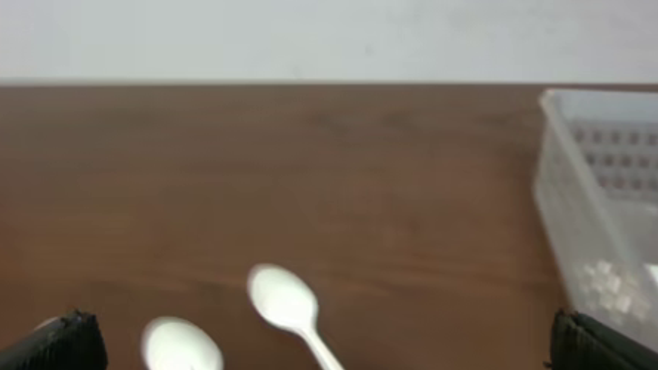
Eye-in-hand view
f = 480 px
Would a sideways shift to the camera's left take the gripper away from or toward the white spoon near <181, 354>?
toward
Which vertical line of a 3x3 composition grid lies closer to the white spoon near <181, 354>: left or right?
left
